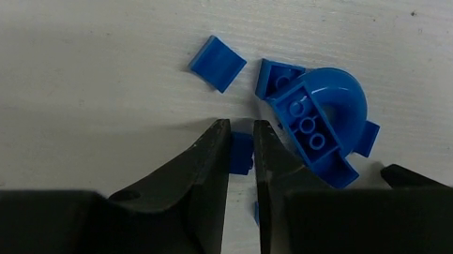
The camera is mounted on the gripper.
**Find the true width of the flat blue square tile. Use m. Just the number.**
0.017

